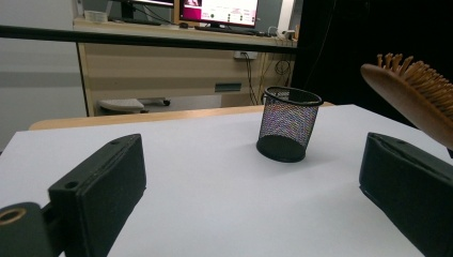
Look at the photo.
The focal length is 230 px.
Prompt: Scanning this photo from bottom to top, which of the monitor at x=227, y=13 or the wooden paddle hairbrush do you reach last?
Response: the monitor

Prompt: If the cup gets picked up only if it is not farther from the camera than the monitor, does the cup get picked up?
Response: yes

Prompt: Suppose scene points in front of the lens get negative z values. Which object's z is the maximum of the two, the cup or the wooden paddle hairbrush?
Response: the wooden paddle hairbrush

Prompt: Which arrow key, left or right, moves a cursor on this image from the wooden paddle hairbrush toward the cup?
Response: left

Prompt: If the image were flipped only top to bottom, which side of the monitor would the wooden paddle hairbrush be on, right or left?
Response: right

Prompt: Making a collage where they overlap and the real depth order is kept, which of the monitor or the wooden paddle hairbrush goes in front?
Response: the wooden paddle hairbrush

